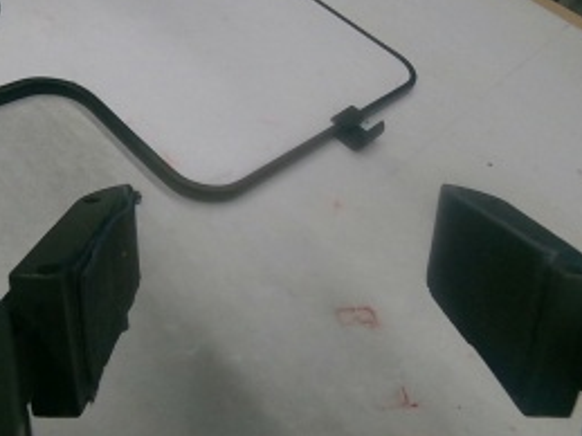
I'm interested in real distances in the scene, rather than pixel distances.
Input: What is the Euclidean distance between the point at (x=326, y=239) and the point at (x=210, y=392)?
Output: 2.7 inches
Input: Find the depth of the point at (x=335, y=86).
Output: 9.0 inches
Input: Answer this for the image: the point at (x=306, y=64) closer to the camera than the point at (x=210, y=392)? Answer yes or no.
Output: no
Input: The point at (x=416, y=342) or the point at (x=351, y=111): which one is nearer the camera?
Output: the point at (x=416, y=342)
